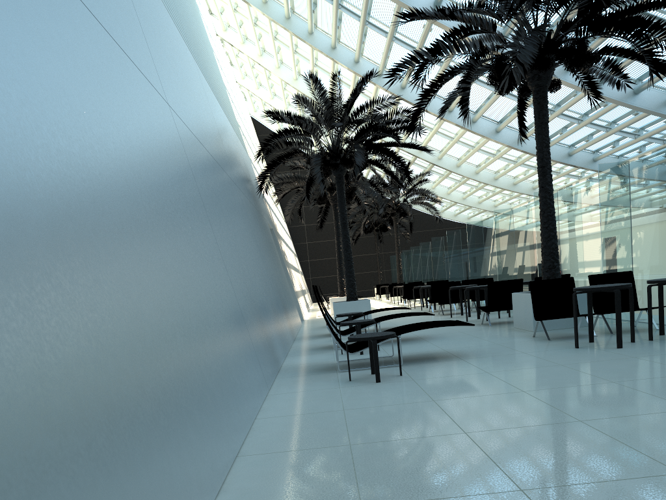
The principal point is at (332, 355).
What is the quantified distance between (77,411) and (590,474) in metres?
2.52

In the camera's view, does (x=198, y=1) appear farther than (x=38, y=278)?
Yes

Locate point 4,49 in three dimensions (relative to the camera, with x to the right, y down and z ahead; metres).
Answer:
(-1.37, -1.27, 2.36)

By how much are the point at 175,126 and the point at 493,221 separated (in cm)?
1245

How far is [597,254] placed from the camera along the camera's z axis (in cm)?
1065

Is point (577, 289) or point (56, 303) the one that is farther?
point (577, 289)

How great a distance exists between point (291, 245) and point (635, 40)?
2777cm

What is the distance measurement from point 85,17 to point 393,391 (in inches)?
157

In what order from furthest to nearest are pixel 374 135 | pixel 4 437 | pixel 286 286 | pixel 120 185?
pixel 286 286, pixel 374 135, pixel 120 185, pixel 4 437

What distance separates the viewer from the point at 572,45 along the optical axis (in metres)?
8.96

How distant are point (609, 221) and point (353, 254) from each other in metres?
31.1

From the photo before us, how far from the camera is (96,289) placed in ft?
8.17

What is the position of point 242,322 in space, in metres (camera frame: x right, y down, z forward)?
(-0.99, -0.36, 6.17)

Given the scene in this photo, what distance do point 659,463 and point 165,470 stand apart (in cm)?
258

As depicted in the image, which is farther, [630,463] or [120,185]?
[120,185]

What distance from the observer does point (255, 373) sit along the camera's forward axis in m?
5.97

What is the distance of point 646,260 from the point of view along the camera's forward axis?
907 cm

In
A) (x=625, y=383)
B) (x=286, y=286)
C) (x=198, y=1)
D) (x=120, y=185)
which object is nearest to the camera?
(x=120, y=185)

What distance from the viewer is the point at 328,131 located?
48.0 ft

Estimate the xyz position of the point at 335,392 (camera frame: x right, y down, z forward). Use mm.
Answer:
(31, 393, 5983)

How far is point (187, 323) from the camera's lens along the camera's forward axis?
3853 millimetres

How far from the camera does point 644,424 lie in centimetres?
378

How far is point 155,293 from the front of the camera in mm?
3333
